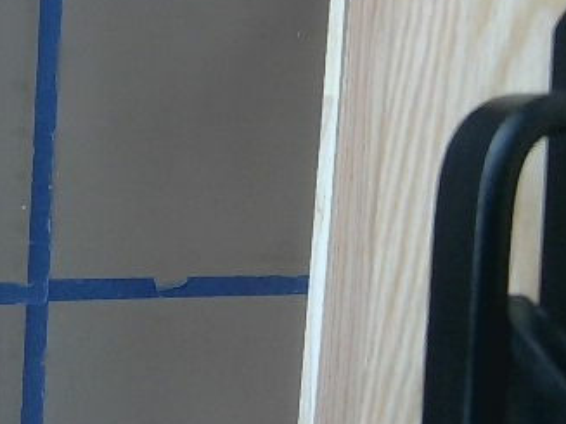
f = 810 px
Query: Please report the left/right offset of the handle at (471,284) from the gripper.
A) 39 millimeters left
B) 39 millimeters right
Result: B) 39 millimeters right
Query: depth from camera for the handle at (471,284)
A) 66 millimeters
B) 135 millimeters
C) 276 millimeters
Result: B) 135 millimeters
